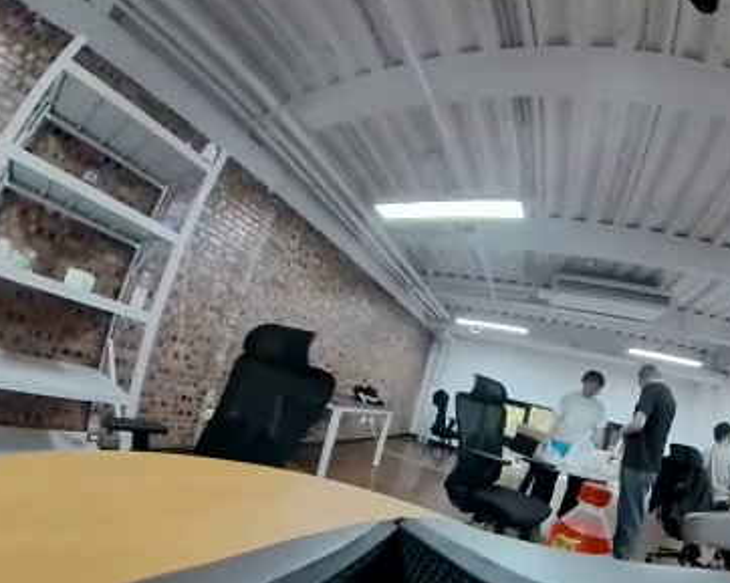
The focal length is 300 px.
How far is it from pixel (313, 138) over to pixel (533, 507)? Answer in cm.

Just about 302 centimeters.

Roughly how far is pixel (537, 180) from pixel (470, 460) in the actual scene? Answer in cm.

Just about 212 centimeters.

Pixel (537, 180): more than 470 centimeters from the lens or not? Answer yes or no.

No.

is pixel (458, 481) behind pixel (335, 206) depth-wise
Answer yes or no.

No.

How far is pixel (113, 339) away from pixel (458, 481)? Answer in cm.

Looks like 212 centimeters.

